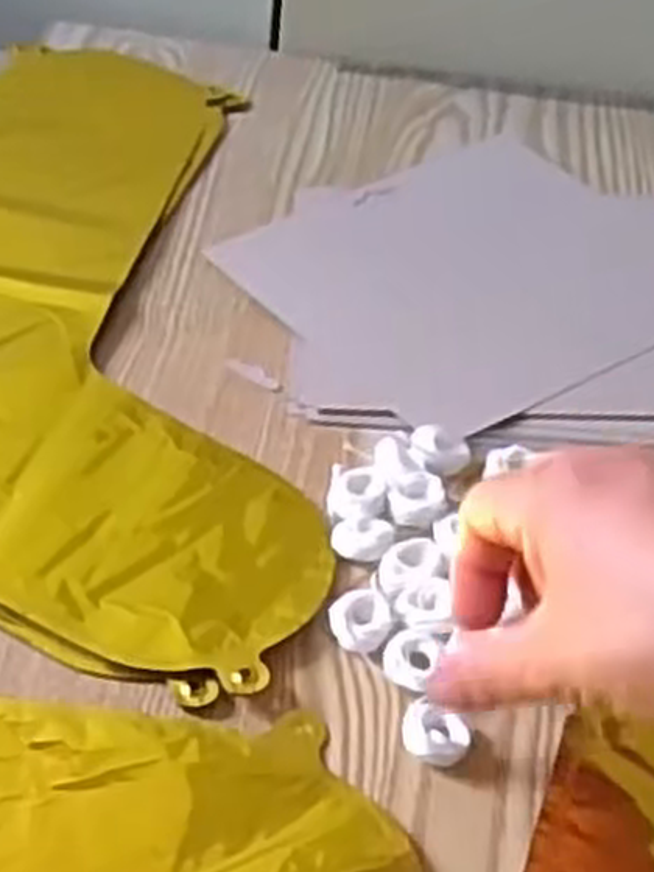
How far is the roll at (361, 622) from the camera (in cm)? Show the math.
Edges: (362, 587), (362, 657)
Actual size ≈ 2.3 cm
Apparent size = 657 - 587 = 70 px
Focal length ≈ 1210 px
Distance = focal length × actual size / apparent size = 1210 × 2.3 / 70 = 39.8 cm
